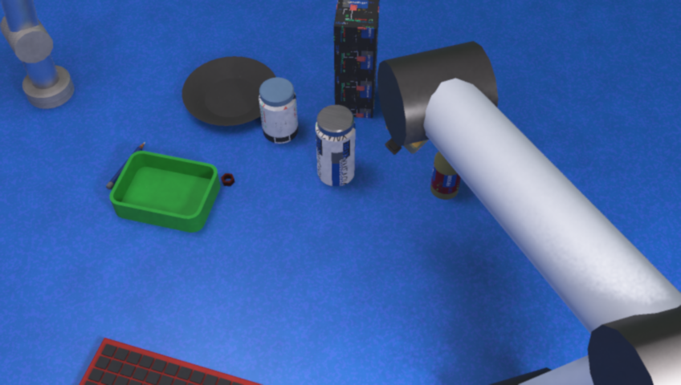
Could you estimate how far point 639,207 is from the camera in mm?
1240

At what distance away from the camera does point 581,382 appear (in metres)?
0.652

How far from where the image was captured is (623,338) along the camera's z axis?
0.526m

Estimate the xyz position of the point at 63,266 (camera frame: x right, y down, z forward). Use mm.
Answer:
(-421, 113, 1178)

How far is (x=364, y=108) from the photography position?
133.9 cm

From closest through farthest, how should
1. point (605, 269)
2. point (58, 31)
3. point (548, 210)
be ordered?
point (605, 269), point (548, 210), point (58, 31)

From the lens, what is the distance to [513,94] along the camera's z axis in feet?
4.566

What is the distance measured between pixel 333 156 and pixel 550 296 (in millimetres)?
386

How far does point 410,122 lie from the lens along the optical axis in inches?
30.71

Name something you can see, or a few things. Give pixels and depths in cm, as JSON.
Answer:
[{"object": "jar", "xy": [336, 145], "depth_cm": 117.9}]

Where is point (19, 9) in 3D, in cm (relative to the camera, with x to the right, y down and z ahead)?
(-50.5, -28.9, 122.2)

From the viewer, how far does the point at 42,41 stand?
1273 mm

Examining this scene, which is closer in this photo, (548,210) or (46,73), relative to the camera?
(548,210)

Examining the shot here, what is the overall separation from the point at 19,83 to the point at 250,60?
422 mm

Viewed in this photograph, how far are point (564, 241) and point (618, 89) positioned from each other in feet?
2.876

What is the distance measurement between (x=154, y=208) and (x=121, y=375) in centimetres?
29.0

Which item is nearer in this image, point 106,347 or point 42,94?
point 106,347

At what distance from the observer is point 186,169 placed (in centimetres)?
126.9
